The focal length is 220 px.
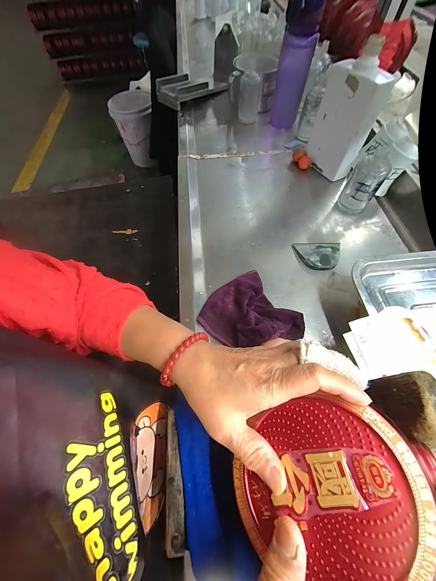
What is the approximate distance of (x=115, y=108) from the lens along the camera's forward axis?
1395 millimetres

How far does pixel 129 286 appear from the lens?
30.0cm

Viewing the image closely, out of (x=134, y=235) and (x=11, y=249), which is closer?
(x=11, y=249)

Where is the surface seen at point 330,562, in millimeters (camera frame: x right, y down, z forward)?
(72, 174, 141)

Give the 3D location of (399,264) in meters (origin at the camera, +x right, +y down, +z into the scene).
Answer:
(0.258, -0.037, 0.314)

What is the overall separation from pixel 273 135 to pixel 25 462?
0.778m

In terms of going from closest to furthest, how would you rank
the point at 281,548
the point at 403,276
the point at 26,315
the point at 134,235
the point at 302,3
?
1. the point at 281,548
2. the point at 26,315
3. the point at 403,276
4. the point at 302,3
5. the point at 134,235

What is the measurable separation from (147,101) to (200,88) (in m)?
1.030

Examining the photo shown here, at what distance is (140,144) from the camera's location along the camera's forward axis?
1.527 m

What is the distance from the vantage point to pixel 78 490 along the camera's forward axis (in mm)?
160

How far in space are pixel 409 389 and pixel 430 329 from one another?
15.9 cm

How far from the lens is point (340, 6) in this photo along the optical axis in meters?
0.669

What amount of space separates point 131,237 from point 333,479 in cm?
77.9

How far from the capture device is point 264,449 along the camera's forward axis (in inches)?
6.42

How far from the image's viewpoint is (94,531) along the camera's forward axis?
15.5cm

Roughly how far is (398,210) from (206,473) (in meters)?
0.632

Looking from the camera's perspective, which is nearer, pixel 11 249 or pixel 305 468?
pixel 305 468

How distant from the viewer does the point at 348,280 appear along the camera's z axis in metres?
0.335

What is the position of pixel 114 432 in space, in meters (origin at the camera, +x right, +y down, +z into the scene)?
(-0.094, 0.129, 0.199)

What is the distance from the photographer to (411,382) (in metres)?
0.177

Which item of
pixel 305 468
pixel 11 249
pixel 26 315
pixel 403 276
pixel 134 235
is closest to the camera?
pixel 305 468

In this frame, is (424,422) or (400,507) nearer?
(400,507)

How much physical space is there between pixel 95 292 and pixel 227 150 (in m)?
0.522
